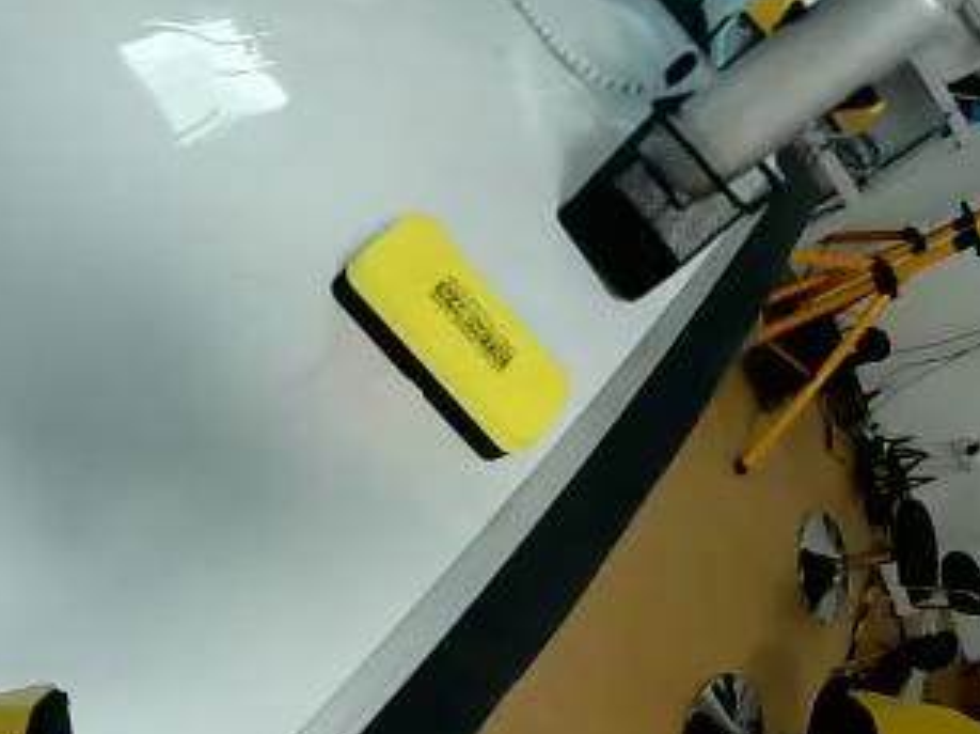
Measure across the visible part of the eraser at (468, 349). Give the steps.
True size: about 11.3 cm
Edges: (369, 238), (546, 436)
Size in pixels = sqrt((546 - 369)^2 + (436 - 238)^2) = 266 px
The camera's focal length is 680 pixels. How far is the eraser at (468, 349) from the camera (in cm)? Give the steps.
Distance from the camera = focal length * true size / size in pixels = 680 * 11.3 / 266 = 28.9 cm
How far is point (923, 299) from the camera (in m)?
2.077
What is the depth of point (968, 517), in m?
2.366
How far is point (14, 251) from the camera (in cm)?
20.9
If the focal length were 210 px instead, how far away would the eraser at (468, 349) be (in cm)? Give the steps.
Distance from the camera = focal length * true size / size in pixels = 210 * 11.3 / 266 = 8.9 cm
